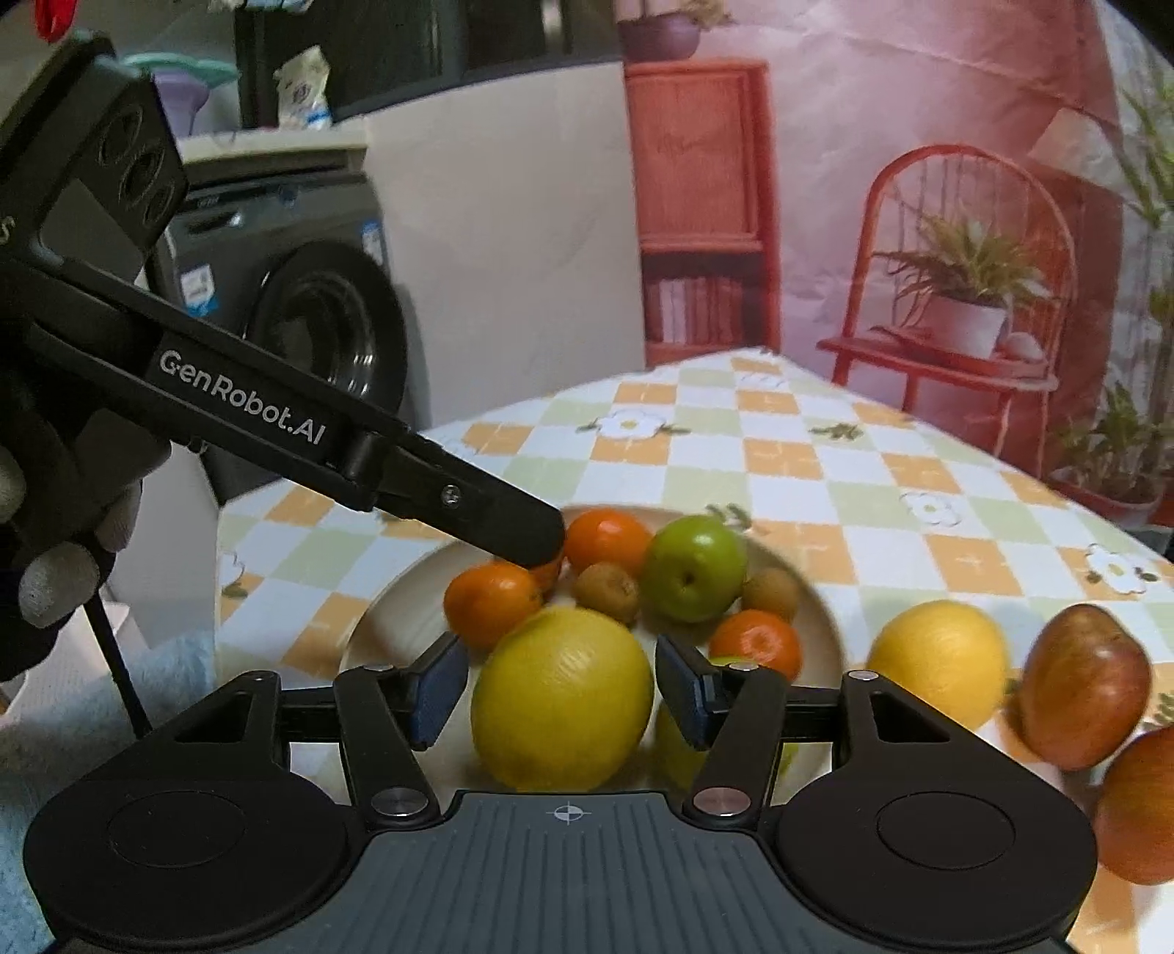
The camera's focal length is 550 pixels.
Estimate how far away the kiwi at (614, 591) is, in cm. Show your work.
Real span ≈ 2.8 cm
Edge pixels: (578, 577), (638, 601)
Span in the image = √((638 - 578)² + (601 - 577)²) = 65 px
Distance = focal length × real span / span in the image = 550 × 2.8 / 65 = 23.7 cm
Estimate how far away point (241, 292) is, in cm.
77.6
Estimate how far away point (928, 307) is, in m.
0.653
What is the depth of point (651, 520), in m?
0.274
